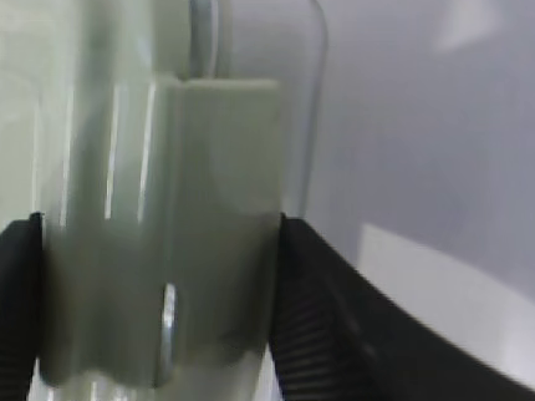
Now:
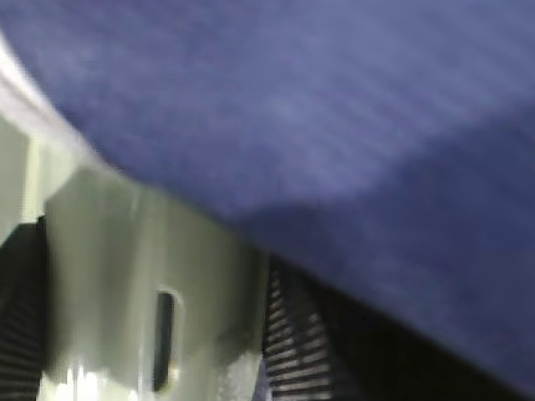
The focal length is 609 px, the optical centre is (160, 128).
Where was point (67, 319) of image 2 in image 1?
moved
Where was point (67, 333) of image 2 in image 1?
moved
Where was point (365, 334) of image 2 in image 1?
on the gripper
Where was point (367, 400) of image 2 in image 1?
on the gripper
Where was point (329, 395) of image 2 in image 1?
on the gripper
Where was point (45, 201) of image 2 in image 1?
moved
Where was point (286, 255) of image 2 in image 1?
on the gripper
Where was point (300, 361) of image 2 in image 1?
on the gripper
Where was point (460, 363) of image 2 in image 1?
on the gripper
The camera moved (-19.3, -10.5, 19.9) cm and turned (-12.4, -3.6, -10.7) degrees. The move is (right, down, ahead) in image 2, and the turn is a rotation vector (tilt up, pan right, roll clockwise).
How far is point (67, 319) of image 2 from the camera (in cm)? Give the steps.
Same point in image 1: it moved, so can't triangulate
Estimated depth ≈ 10.2 cm
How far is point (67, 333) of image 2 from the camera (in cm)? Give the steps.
Same point in image 1: it moved, so can't triangulate
Estimated depth ≈ 10.2 cm
